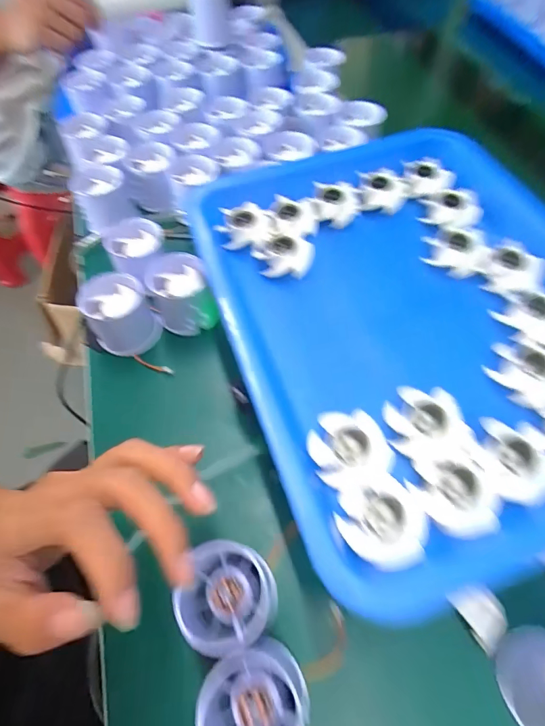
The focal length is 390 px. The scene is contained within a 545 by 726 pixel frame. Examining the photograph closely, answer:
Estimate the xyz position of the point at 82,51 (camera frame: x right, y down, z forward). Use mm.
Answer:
(-272, -446, 559)

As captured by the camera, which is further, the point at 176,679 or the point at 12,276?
the point at 12,276

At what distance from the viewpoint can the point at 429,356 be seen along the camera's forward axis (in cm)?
31.1

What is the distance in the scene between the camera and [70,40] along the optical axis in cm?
53.3

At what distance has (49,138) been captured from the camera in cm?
78.4

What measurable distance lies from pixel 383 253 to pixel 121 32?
1.845 feet

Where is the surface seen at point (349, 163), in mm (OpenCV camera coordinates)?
(71, -182, 358)

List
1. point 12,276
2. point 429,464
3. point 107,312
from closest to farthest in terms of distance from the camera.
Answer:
point 429,464
point 107,312
point 12,276

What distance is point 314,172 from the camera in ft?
1.16

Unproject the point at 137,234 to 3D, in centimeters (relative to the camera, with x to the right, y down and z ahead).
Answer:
(-13.3, -12.7, 38.5)

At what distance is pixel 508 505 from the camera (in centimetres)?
21.1

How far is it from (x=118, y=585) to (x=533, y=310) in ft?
0.97

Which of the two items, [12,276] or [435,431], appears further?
[12,276]

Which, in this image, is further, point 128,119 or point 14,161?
point 14,161

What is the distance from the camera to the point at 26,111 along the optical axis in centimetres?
78.0

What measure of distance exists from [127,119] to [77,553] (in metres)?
0.49

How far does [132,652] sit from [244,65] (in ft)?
2.18

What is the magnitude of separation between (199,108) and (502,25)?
24.76 inches

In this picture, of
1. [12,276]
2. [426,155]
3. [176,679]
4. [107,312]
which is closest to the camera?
[176,679]

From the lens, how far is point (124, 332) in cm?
36.0

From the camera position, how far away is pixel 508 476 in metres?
0.22

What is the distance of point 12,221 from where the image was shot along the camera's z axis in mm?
1239

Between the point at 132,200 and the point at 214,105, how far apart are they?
172 millimetres
